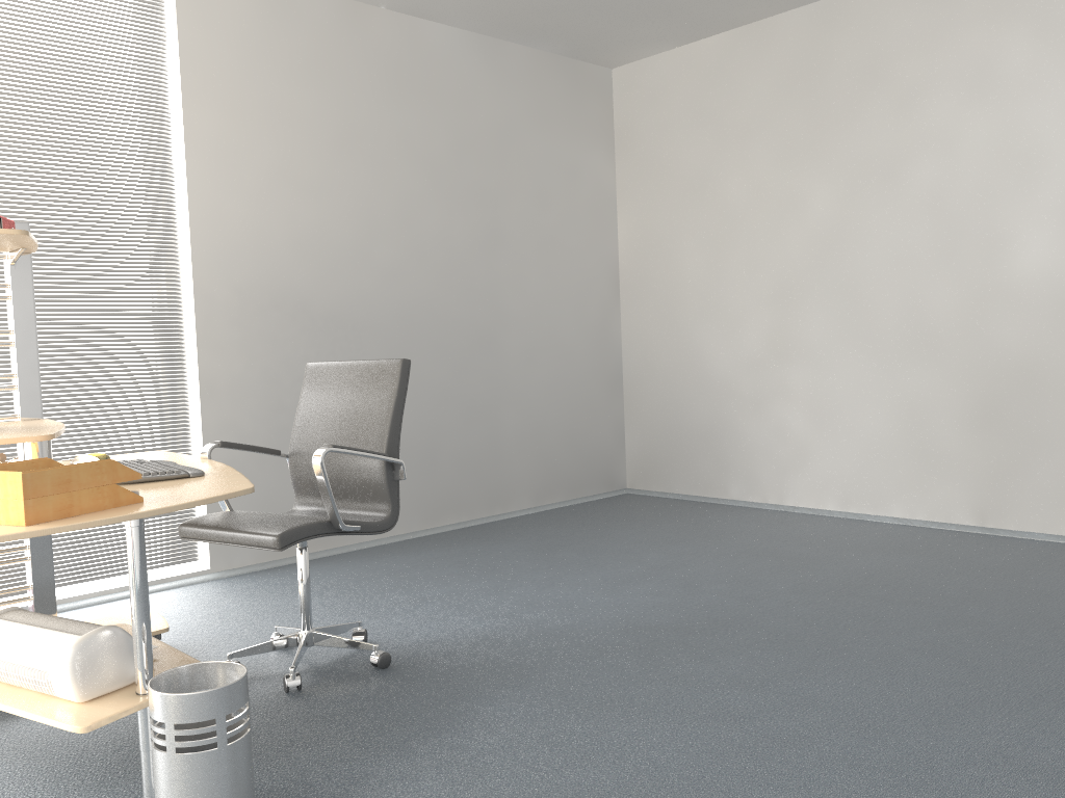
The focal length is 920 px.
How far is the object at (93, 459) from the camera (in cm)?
321.0
